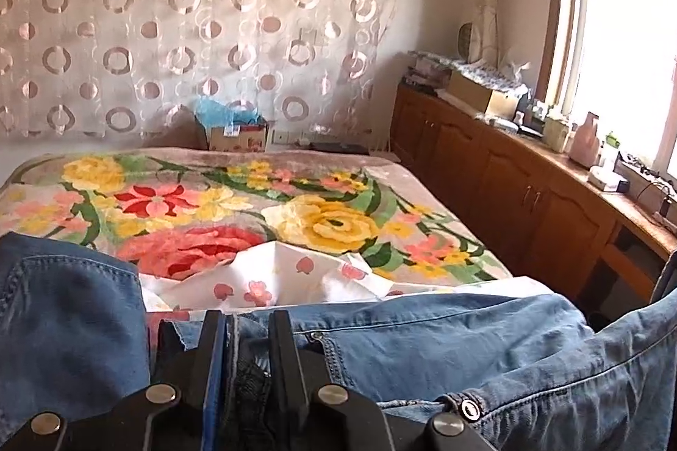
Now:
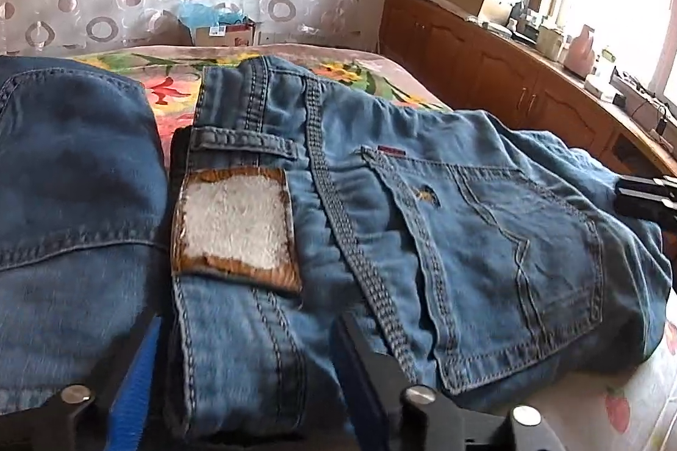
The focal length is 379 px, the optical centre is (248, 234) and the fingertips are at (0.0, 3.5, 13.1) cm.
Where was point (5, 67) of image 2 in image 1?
[15, 245]
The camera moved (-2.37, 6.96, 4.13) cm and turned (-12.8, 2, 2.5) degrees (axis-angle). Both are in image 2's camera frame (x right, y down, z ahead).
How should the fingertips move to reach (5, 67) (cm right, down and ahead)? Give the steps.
In image 1: (15, 245)
Lens distortion: too large to triangulate
Depth by eye ≈ 19.4 cm
Right of the camera ≈ -16.0 cm
Down from the camera ≈ -11.0 cm
Offset = (right, down, depth) - fingertips = (-16.0, -11.0, 19.4) - (0.0, 3.5, 13.1) = (-16.0, -14.5, 6.3) cm
If I closed now, would that point be between the fingertips? no
